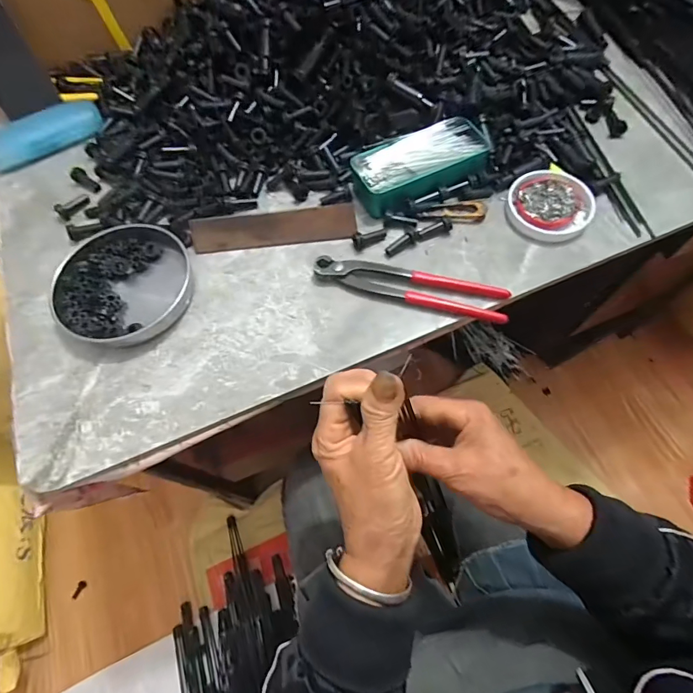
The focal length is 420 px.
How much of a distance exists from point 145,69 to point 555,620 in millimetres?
855

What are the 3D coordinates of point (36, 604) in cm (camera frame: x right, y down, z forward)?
(-74.7, 62.1, 100.0)

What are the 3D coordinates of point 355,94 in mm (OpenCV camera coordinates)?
(10, -300, 496)

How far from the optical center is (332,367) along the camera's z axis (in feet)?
1.322

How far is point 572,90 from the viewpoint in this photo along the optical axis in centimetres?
55.4

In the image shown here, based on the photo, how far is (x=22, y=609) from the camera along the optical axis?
972mm

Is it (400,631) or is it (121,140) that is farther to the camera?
(121,140)

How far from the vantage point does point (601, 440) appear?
1.184 meters

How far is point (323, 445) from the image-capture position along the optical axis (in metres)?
0.277

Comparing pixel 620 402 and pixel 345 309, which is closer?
pixel 345 309

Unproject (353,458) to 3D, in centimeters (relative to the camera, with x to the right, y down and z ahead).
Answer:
(0.4, 7.2, 26.4)

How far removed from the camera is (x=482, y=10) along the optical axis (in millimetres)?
646

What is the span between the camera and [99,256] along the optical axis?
45.4 centimetres

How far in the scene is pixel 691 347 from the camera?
4.220 ft

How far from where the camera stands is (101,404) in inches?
15.83

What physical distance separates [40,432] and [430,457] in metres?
0.365

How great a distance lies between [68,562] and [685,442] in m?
1.784

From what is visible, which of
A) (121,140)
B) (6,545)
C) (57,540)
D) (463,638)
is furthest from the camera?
(57,540)

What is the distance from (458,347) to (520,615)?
2.952 feet

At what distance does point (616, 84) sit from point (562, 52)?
0.286 ft

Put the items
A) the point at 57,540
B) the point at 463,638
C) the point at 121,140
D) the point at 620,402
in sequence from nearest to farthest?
the point at 463,638 < the point at 121,140 < the point at 57,540 < the point at 620,402

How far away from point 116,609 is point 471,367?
1151 mm

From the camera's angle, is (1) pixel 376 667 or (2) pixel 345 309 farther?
(2) pixel 345 309
